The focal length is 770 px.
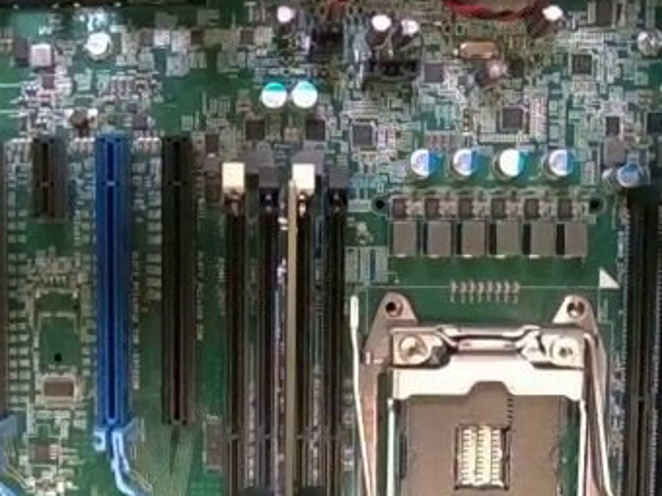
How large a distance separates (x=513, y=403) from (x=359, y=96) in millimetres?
107

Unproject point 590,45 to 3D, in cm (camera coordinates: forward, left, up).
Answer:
(25.2, -7.8, 6.2)

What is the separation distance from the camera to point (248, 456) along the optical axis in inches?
9.35

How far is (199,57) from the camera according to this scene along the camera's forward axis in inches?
9.49

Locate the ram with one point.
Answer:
(294, 405)

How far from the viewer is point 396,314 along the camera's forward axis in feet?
0.801

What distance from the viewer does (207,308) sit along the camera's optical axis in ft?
0.785

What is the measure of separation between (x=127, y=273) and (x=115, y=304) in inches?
0.42

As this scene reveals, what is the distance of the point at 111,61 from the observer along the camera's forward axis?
23.9 cm

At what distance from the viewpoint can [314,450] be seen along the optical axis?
24.0 centimetres

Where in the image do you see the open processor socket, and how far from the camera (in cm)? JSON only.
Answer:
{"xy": [485, 450], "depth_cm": 24.5}

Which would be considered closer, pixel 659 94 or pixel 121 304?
pixel 121 304

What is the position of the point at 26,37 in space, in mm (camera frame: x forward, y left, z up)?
(236, 97, 67)

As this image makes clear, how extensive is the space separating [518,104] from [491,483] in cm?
11.9

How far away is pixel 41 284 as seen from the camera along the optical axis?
0.236 metres

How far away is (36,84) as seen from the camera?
0.236 meters

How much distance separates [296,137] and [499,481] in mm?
126
